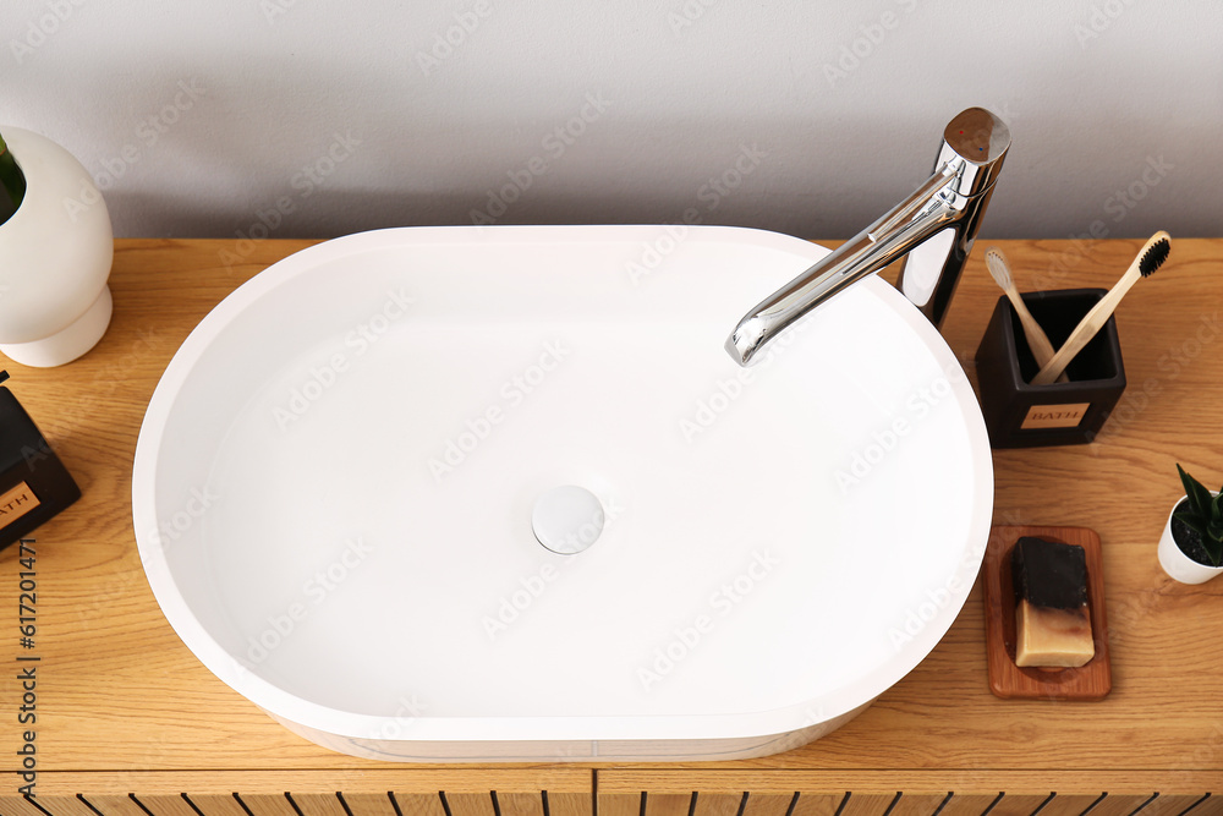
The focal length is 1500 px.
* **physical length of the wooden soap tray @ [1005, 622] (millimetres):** 111
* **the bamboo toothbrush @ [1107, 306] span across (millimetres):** 11
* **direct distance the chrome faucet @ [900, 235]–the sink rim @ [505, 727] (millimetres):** 367
